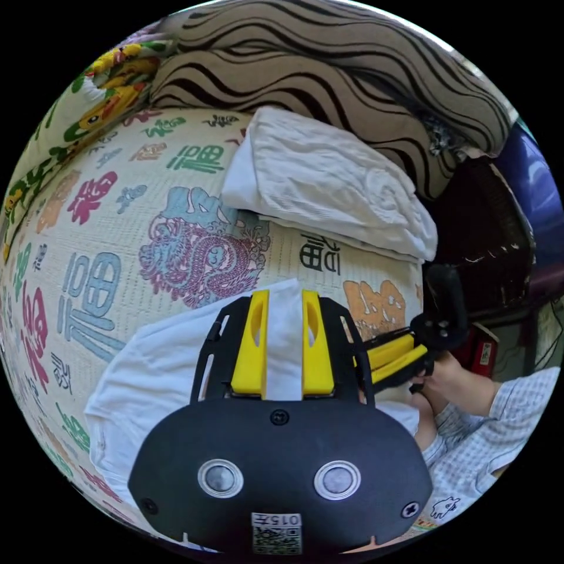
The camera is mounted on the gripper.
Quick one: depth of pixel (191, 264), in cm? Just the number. 18.6
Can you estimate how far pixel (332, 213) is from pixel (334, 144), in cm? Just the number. 15.4
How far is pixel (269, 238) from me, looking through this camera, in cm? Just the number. 22.7
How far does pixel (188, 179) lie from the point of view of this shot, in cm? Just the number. 20.9
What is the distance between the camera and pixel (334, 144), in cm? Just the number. 20.6
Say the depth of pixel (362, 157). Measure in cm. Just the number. 22.3
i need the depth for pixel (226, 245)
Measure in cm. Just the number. 20.5
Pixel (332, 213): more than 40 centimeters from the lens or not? No.
